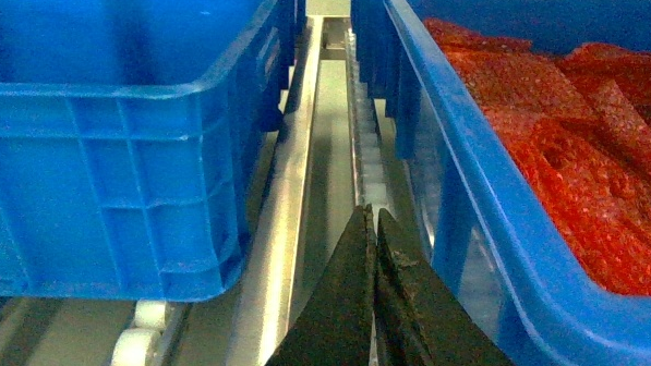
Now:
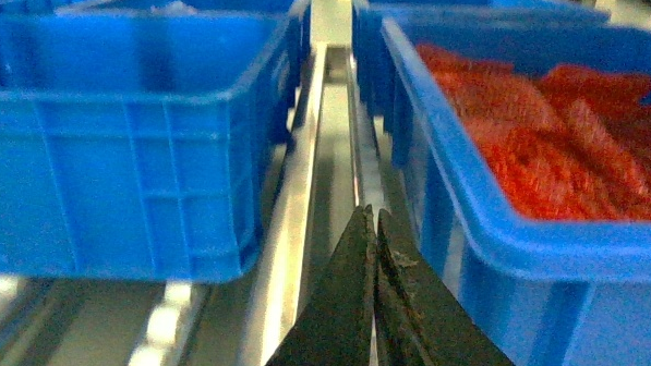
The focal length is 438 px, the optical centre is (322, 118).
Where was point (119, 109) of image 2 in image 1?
[64, 106]
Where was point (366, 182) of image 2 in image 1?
[367, 173]
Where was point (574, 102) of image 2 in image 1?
[603, 86]
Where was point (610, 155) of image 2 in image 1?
[649, 150]
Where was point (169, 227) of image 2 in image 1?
[135, 241]
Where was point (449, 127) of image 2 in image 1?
[478, 134]
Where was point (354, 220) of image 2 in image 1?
on the gripper
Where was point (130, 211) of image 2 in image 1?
[87, 224]
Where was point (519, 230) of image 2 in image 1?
[603, 312]
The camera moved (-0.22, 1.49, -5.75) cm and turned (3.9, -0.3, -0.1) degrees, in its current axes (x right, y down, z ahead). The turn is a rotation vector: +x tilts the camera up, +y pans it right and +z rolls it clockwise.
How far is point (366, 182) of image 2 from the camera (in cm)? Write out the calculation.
Match in image 1: (367, 173)
Lens distortion: small
Corrected for the turn = (367, 173) rotated by (-3.9, 0.3, 0.1) degrees = (370, 204)
Shift in y = 204 - 182 = 22 px
Pixels from centre = 204 - 118 = 86 px
Depth = (focal length * move down - pixels from centre * move ahead) / shift = (438 * 1.49 - 86 * (-5.75)) / 22 = (652.62 - (-494.5)) / 22 = 1147.12 / 22 = 52.1 cm
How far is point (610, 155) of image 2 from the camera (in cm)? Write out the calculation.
Match in image 1: (649, 150)
Lens distortion: small
Corrected for the turn = (649, 150) rotated by (-3.9, 0.3, 0.1) degrees = (655, 181)
Shift in x = 655 - 610 = 45 px
Pixels from centre = 655 - 322 = 333 px
Depth = (focal length * move right - pixels from centre * move ahead) / shift = (438 * (-0.22) - 333 * (-5.75)) / 45 = (-96.36 - (-1914.75)) / 45 = 1818.39 / 45 = 40.4 cm
